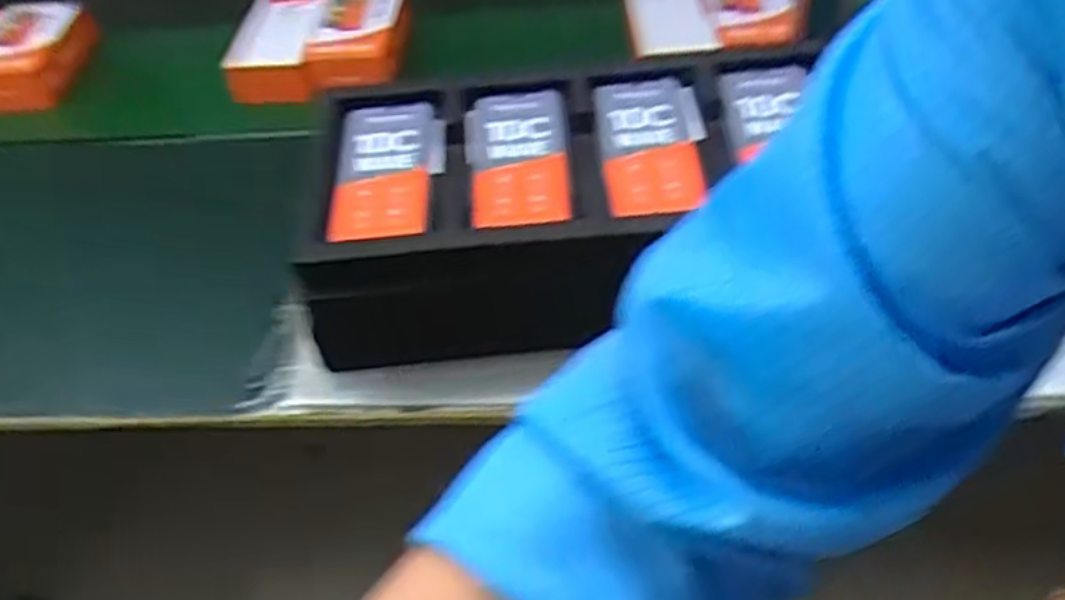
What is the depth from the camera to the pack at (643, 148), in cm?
77.9
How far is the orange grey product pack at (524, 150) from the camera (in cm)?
81.2
